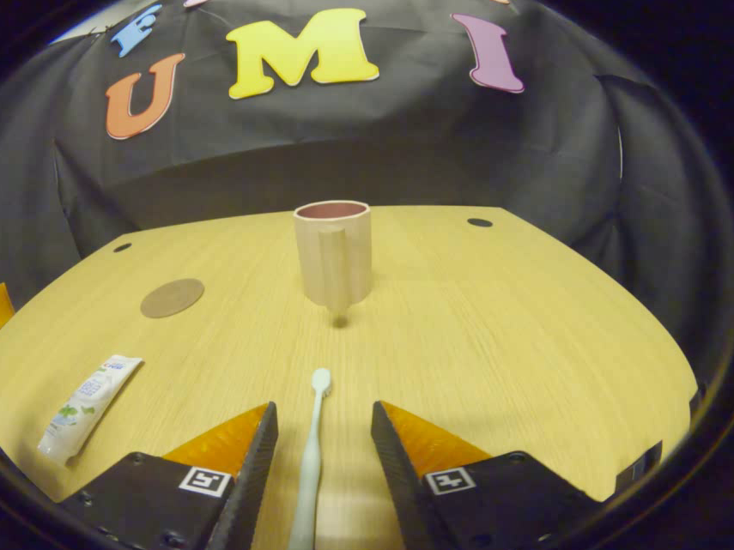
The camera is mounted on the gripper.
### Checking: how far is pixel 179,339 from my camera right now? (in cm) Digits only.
22.8

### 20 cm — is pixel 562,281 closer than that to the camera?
No.

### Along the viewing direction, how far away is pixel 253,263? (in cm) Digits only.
38.4

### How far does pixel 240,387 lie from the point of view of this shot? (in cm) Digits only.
18.3

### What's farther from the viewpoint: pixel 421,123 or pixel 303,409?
pixel 421,123

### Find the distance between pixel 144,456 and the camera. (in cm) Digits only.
5.1

